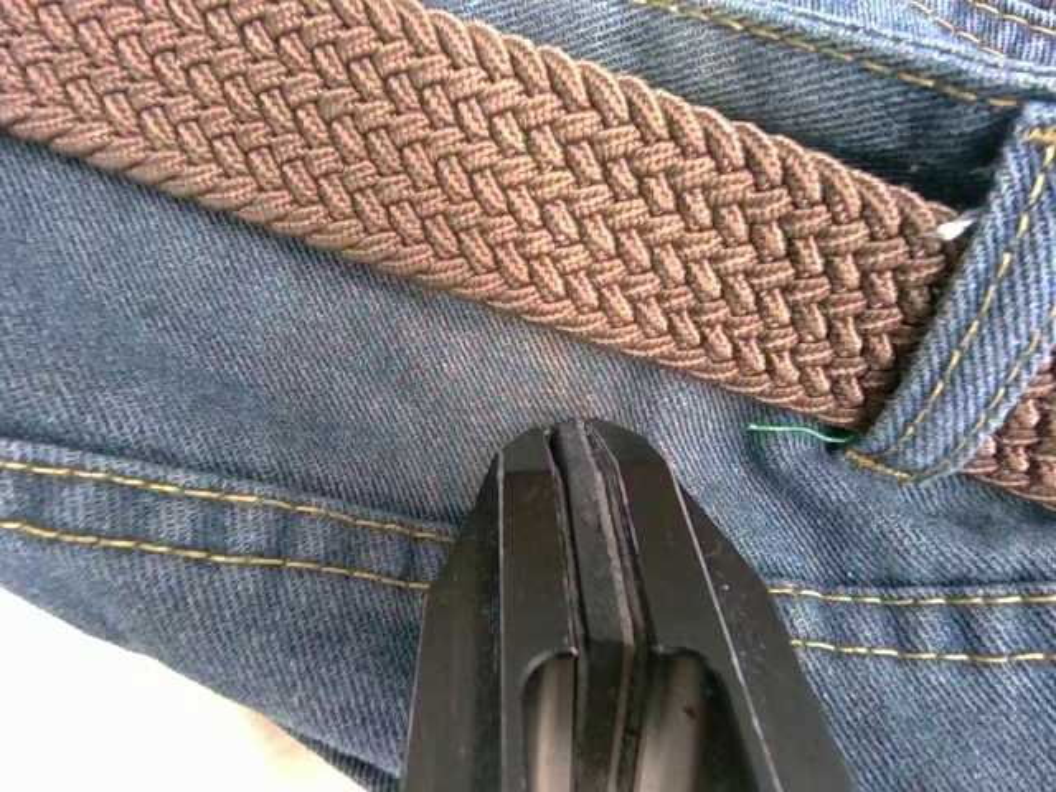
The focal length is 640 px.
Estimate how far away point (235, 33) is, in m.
0.079
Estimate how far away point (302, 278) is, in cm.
9.2
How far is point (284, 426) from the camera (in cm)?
9.4
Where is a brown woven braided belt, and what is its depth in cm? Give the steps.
Pixel: (482, 165)
Edges: (427, 284), (511, 37)
Apparent size = √((511 − 427)² + (284 − 37)²) = 261 px
Actual size ≈ 3.4 cm
Depth = focal length × actual size / apparent size = 640 × 3.4 / 261 = 8.3 cm
